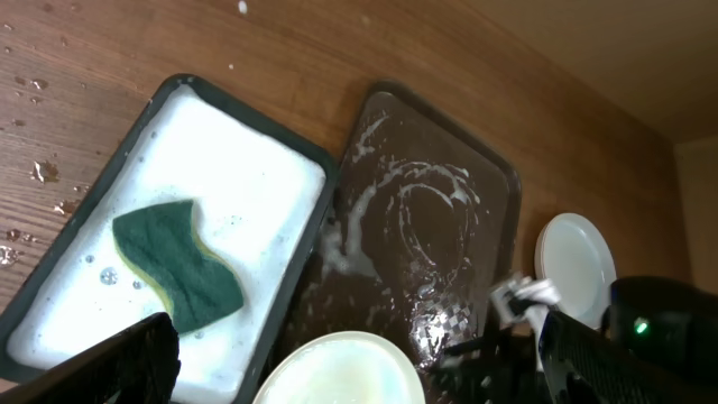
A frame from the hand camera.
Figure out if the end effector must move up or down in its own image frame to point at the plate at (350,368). Down.
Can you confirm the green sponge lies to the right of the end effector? No.
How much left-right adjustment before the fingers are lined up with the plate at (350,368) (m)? Left: 0.010 metres.
